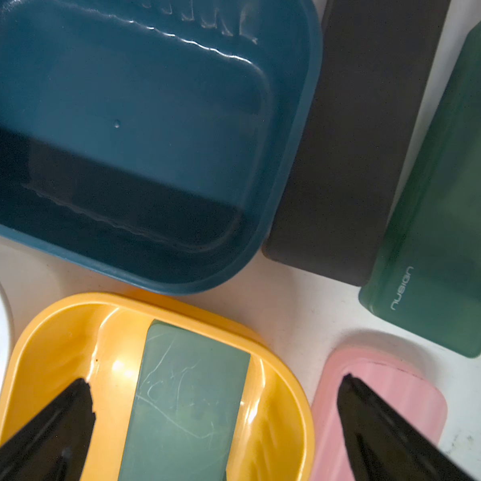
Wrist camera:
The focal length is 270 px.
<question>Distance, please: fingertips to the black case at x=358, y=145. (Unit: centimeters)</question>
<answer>15.4 centimeters</answer>
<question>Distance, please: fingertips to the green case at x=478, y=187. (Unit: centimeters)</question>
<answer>19.3 centimeters</answer>
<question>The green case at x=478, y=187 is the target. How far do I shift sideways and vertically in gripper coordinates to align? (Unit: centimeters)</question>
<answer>right 16.0 centimeters / up 4.0 centimeters</answer>
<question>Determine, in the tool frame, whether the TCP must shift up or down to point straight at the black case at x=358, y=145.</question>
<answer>up</answer>
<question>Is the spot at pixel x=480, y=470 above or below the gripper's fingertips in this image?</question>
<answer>below</answer>
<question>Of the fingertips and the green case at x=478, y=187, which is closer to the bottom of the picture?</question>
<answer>the fingertips</answer>
